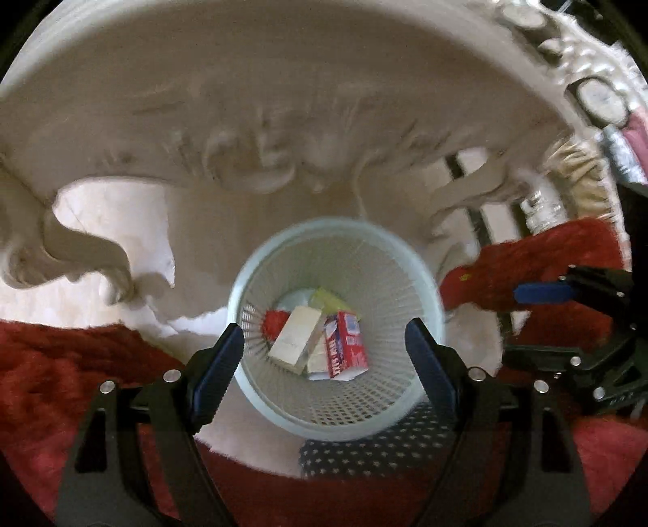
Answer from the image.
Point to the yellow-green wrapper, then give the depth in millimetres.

(330, 300), 444 mm

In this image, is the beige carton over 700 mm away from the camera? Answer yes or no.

no

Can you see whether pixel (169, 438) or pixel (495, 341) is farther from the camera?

pixel (495, 341)

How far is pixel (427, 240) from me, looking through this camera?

598 mm

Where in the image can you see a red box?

(346, 345)

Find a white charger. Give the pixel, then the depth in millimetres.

I can't tell, because I don't see any white charger.

